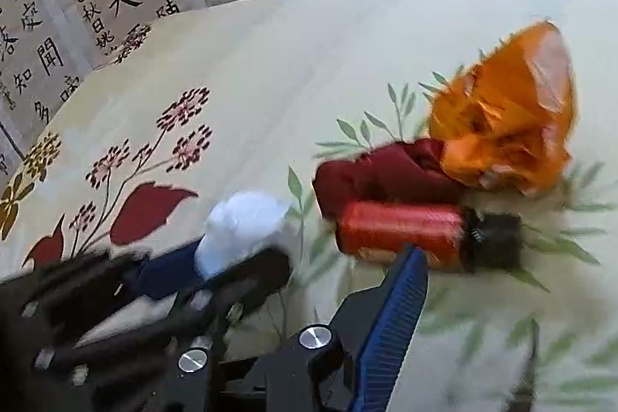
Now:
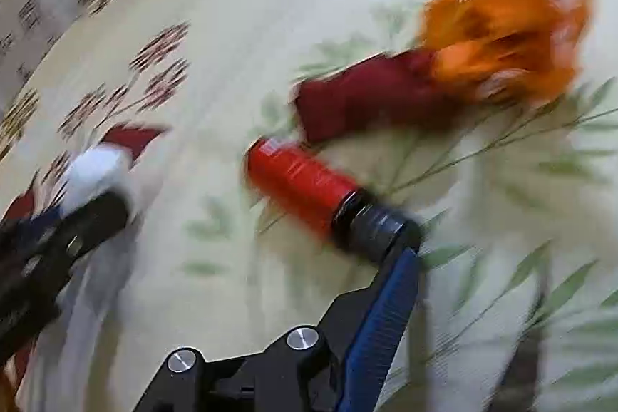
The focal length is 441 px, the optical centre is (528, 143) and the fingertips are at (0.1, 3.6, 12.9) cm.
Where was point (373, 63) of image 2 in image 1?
[389, 150]
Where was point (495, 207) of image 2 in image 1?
[492, 283]
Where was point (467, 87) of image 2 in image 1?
[470, 178]
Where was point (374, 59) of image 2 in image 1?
[389, 146]
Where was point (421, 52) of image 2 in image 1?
[430, 142]
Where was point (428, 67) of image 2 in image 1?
[437, 157]
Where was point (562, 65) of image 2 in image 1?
[552, 158]
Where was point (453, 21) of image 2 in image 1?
[458, 112]
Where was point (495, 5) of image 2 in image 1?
[492, 104]
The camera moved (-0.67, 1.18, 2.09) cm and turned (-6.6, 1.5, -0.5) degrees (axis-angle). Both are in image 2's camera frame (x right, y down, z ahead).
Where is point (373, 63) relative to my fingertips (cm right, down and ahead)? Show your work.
Match in image 1: (389, 150)
Lens distortion: too large to triangulate
Estimated depth ≈ 14.6 cm
Right of the camera ≈ -5.4 cm
Down from the camera ≈ -2.8 cm
From the fingertips = (right, down, depth) - fingertips = (-5.4, -2.8, 14.6) - (0.1, 3.6, 12.9) = (-5.5, -6.4, 1.7) cm
If I closed now, would that point be between the fingertips? no
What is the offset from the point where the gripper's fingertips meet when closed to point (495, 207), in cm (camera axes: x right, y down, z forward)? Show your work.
Match in image 1: (492, 283)
Lens distortion: too large to triangulate
Estimated depth ≈ 14.3 cm
Right of the camera = (x - centre x) · depth / focal length = (495 - 528) · 14.3 / 441 = -1.1 cm
Down from the camera = (y - centre y) · depth / focal length = (207 - 143) · 14.3 / 441 = 2.1 cm
From the fingertips = (right, down, depth) - fingertips = (-1.1, 2.1, 14.3) - (0.1, 3.6, 12.9) = (-1.2, -1.5, 1.4) cm
If I closed now, would that point be between the fingertips? no
